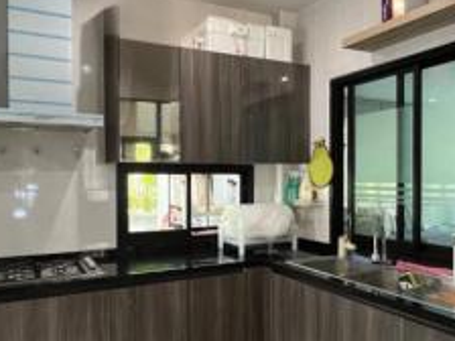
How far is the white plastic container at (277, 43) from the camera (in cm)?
301.4
